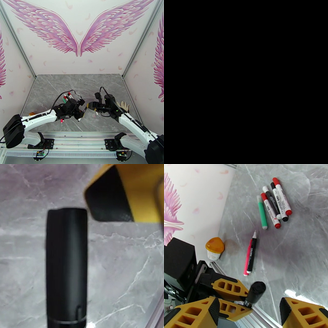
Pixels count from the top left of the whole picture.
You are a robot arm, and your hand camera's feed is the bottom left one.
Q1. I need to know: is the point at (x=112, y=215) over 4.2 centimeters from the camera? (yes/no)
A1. yes

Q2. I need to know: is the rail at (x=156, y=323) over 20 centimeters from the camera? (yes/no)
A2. yes

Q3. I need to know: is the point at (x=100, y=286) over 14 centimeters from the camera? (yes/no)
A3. yes

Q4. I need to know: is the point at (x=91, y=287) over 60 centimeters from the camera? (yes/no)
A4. no

